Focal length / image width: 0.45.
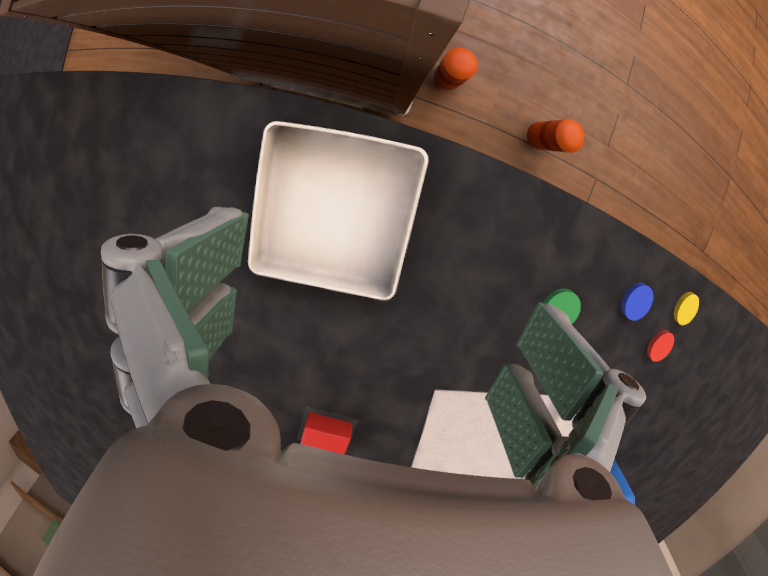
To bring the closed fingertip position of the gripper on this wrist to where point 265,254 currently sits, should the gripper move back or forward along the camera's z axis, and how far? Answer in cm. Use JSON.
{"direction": "forward", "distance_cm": 17.5}

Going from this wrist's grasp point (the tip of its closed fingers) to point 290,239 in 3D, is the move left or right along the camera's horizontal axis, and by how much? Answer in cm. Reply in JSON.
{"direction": "left", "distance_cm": 8.3}

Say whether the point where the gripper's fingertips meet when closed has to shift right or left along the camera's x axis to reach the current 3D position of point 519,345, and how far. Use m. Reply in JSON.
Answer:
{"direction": "right", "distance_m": 0.055}

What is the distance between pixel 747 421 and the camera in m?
0.457

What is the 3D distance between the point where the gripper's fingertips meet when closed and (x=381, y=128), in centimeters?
19.6

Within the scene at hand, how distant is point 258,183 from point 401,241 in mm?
129

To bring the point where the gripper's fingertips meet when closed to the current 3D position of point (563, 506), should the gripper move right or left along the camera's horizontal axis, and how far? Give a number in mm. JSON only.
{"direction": "right", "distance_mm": 26}

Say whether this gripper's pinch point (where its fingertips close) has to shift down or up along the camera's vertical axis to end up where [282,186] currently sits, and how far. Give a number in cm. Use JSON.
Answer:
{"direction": "up", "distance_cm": 9.9}

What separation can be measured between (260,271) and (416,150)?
0.164m

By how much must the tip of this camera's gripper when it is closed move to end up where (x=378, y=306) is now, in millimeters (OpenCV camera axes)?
(-4, 6, 199)

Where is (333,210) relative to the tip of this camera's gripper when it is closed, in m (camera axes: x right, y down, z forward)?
(-0.042, -0.078, 0.160)

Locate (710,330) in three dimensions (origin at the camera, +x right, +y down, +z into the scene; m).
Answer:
(0.482, 0.063, 0.344)

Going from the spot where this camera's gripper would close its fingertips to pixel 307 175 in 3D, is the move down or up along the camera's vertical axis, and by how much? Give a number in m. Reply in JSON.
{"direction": "up", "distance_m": 0.106}

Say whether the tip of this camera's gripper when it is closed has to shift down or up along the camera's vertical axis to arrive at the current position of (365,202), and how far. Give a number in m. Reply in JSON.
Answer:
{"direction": "up", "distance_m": 0.084}

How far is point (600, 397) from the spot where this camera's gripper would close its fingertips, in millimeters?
81

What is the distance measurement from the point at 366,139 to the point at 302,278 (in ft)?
0.420

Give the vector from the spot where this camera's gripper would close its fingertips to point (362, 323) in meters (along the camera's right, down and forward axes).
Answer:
(-0.020, 0.023, 0.207)

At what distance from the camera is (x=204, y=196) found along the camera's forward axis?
28.4 cm

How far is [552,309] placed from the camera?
119 mm

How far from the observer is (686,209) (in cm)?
102.0
